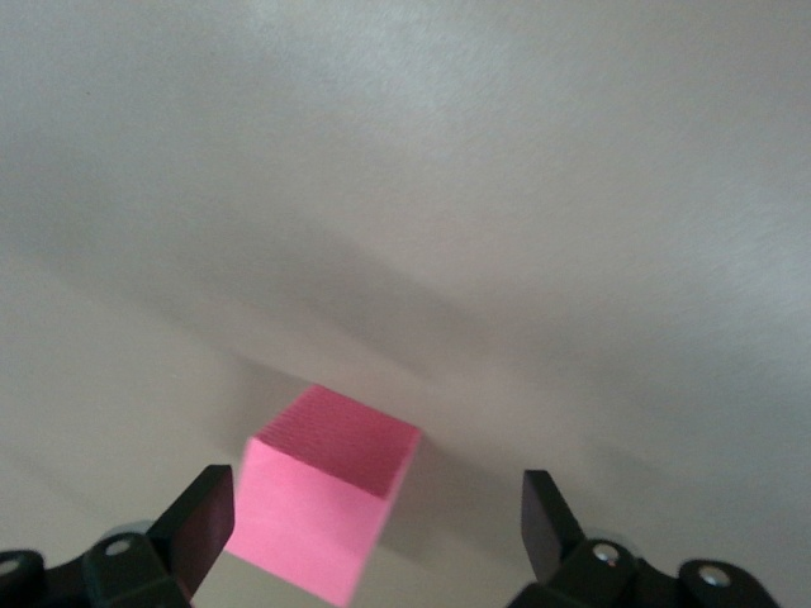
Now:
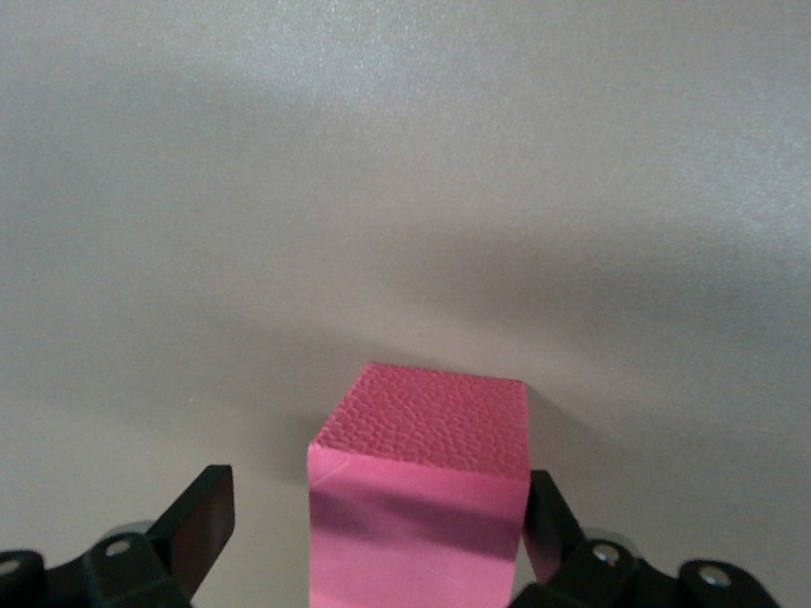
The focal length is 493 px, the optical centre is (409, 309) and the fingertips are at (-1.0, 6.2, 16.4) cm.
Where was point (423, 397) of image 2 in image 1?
[343, 421]
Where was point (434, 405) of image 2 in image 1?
[348, 430]
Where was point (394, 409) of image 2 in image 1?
[319, 426]
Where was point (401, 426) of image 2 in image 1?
[319, 440]
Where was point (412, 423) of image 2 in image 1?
[328, 440]
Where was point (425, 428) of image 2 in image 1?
[335, 446]
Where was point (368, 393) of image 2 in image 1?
[305, 408]
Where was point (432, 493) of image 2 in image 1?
[326, 495]
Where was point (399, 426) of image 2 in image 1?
[318, 439]
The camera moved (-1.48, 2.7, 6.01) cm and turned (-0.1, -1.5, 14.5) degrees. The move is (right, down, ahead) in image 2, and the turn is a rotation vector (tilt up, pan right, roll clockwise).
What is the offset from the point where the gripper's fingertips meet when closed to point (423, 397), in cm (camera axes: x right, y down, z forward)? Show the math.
Same point in image 1: (343, 421)
Lens distortion: small
Without the rotation = (343, 421) rotated by (0.1, 1.5, -14.5) degrees = (386, 431)
Disparity in x = 386 - 423 = -37 px
Pixels from centre = 386 - 409 = -23 px
Depth = (focal length × move right - pixels from centre × move ahead) / disparity = (493 × (-1.48) - (-23) × 6.01) / (-37) = (-729.64 - (-138.23)) / (-37) = -591.41 / (-37) = 16.0 cm
Right of the camera = (x - centre x) × depth / focal length = (423 - 409) × 16.0 / 493 = 0.5 cm
Down from the camera = (y - centre y) × depth / focal length = (397 - 309) × 16.0 / 493 = 2.9 cm
From the fingertips = (right, down, depth) - fingertips = (0.5, 2.9, 16.0) - (-1.0, 6.2, 16.4) = (1.5, -3.3, -0.4) cm
Would the fingertips close on that exact spot? no
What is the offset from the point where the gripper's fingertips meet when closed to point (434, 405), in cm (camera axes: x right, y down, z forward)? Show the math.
Same point in image 1: (348, 430)
Lens distortion: small
Without the rotation = (348, 430) rotated by (0.1, 1.5, -14.5) degrees = (393, 439)
Disparity in x = 393 - 434 = -41 px
Pixels from centre = 393 - 409 = -16 px
Depth = (focal length × move right - pixels from centre × move ahead) / disparity = (493 × (-1.48) - (-16) × 6.01) / (-41) = (-729.64 - (-96.16)) / (-41) = -633.48 / (-41) = 15.5 cm
Right of the camera = (x - centre x) × depth / focal length = (434 - 409) × 15.5 / 493 = 0.8 cm
Down from the camera = (y - centre y) × depth / focal length = (405 - 309) × 15.5 / 493 = 3.0 cm
From the fingertips = (right, down, depth) - fingertips = (0.8, 3.0, 15.5) - (-1.0, 6.2, 16.4) = (1.8, -3.2, -0.9) cm
Would the fingertips close on that exact spot? no
